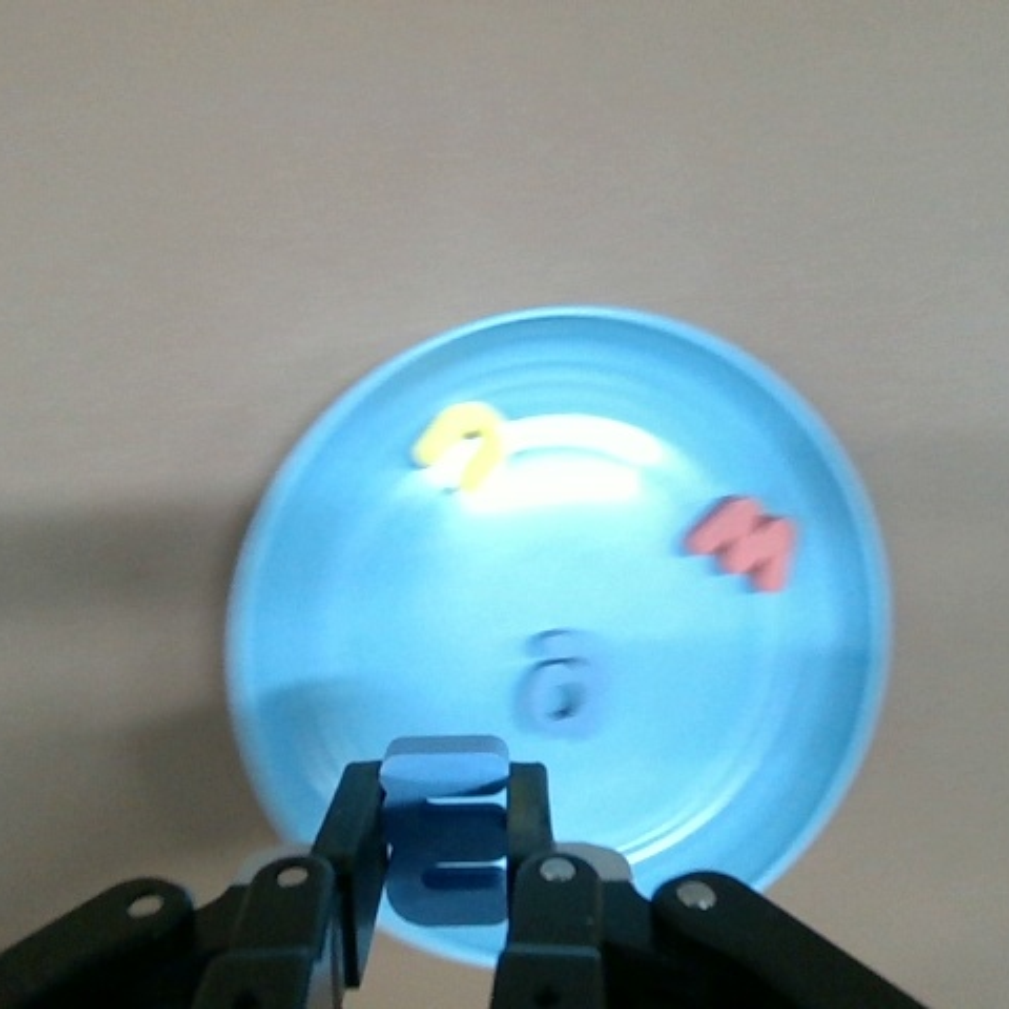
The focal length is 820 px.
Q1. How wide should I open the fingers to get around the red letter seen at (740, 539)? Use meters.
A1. Approximately 0.023 meters

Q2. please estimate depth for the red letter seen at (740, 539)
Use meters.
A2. Approximately 0.263 meters

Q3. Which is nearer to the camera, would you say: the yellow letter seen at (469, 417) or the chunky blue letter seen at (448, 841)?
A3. The chunky blue letter

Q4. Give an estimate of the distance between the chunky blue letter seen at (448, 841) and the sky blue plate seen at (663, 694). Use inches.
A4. Approximately 5.6 inches

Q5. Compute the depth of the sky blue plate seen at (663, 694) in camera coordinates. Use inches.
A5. Approximately 10.5 inches

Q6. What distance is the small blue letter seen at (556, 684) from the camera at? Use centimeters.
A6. Approximately 25.9 centimeters

